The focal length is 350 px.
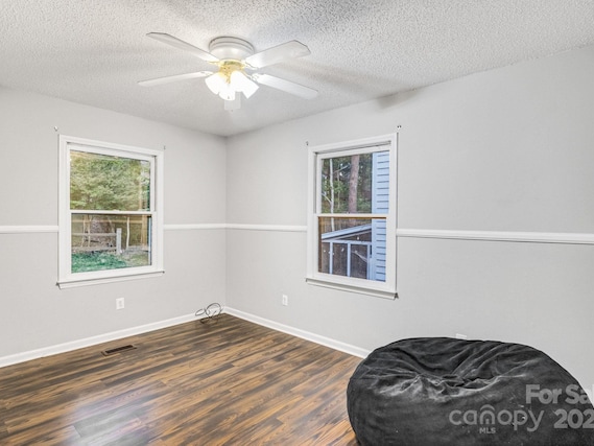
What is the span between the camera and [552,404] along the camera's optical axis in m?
1.65

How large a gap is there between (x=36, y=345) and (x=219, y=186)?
101 inches

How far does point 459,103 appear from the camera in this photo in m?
2.70

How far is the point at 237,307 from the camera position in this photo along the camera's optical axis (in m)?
4.60

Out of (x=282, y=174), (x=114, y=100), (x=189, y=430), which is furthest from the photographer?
(x=282, y=174)

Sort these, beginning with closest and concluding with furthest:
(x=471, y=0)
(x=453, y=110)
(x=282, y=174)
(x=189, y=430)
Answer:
(x=471, y=0) → (x=189, y=430) → (x=453, y=110) → (x=282, y=174)

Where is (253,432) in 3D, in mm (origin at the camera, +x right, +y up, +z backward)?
(-268, -1286, -2137)

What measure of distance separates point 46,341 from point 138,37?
285cm

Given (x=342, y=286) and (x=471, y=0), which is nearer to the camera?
(x=471, y=0)

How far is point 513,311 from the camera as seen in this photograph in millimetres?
2470

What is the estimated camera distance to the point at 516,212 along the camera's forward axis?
246cm

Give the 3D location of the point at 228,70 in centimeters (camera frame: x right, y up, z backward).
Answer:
(-44, 98, -223)

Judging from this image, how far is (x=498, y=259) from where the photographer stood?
99.8 inches

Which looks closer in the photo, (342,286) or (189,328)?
(342,286)

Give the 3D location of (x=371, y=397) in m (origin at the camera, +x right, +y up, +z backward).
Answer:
(0.41, -0.97, -1.93)

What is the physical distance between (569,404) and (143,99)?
12.4 feet

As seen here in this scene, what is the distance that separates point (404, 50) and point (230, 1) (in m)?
1.16

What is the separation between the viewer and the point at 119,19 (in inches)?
76.0

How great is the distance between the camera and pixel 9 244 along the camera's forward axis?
3.06 meters

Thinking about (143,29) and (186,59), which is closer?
(143,29)

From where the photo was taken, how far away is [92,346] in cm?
352

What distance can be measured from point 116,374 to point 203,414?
1058mm

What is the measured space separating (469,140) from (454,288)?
1157mm
